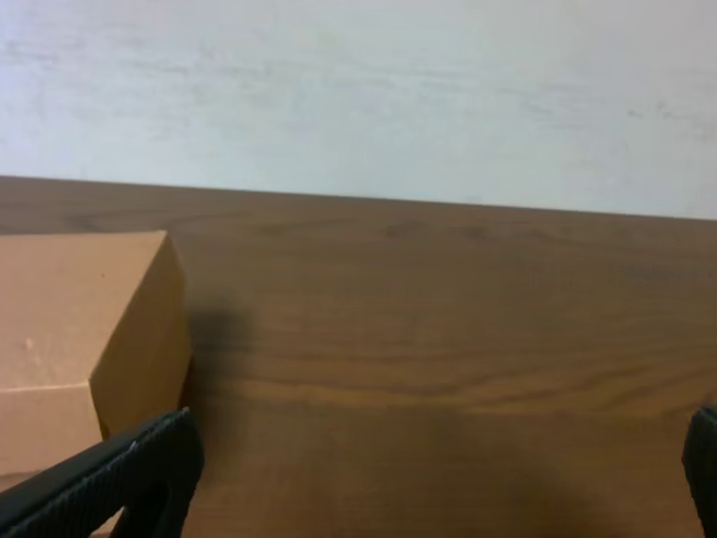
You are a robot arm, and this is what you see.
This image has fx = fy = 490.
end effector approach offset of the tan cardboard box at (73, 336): 10 cm
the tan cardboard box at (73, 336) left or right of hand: left
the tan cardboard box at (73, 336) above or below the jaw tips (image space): above
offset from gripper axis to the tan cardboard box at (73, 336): 15 cm left; 4 cm down
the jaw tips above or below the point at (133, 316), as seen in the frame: below
